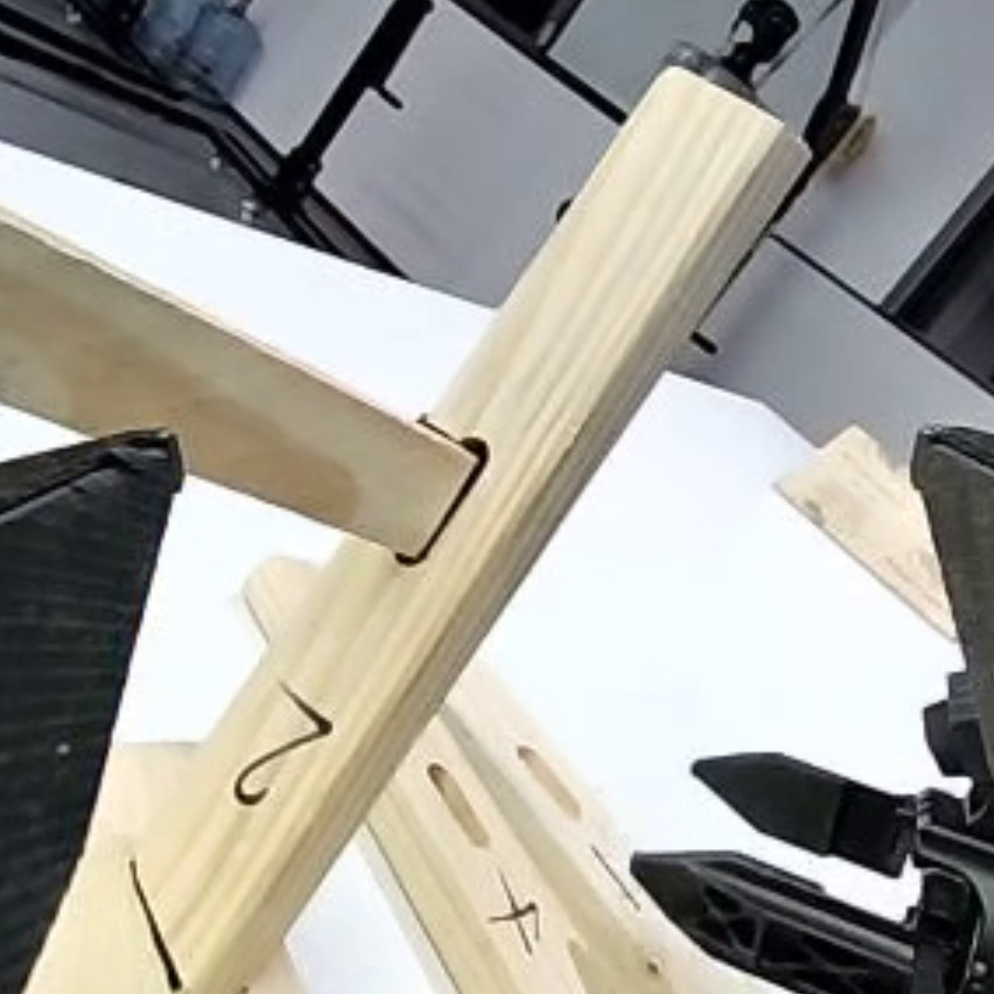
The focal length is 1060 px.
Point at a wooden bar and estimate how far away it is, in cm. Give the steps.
Location: (673, 211)
Edges: (172, 948), (744, 102)
Size in the image = √((744 − 172)² + (948 − 102)²) = 1021 px
Actual size ≈ 21.7 cm
Distance from the camera = focal length × actual size ÷ size in the image = 1060 × 21.7 ÷ 1021 = 22.5 cm
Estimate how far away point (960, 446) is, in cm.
9.2
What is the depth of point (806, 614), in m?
0.77
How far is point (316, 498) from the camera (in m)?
0.20
